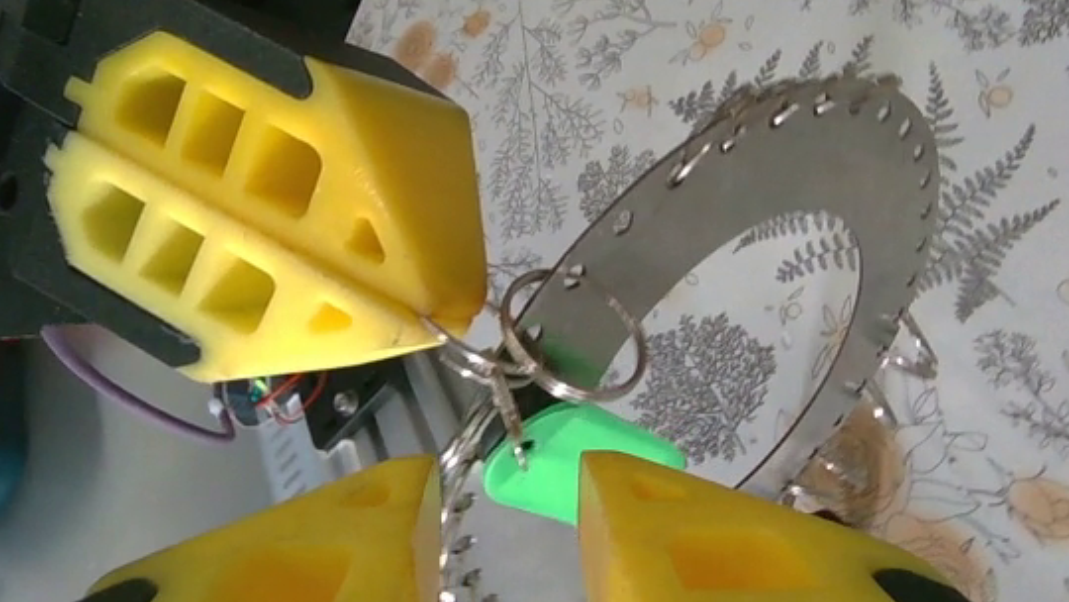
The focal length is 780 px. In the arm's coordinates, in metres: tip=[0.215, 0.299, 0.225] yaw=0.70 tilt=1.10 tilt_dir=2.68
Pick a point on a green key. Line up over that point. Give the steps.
Green key: at (559, 438)
Spot straight below the gripper: (929, 566)
Gap right in the image ≈ -0.009 m
Gap up in the image ≈ 0.011 m
Image right, in the arm's axes = (cos(yaw), sin(yaw)) = (cos(0.70), sin(0.70)) = (0.765, 0.644)
Image up, in the arm's axes = (-sin(yaw), cos(yaw)) = (-0.644, 0.765)
Move = gap right × image right + gap up × image up = -0.009 × (0.765, 0.644) + 0.011 × (-0.644, 0.765) = (-0.014, 0.003) m
Target = tip + move = (0.215, 0.299) + (-0.014, 0.003) = (0.201, 0.302) m
Length of the move = √((-0.014)² + 0.003²) = 0.014 m
Already lined up (within 0.02 m)? 0.014 < 0.02, so yes
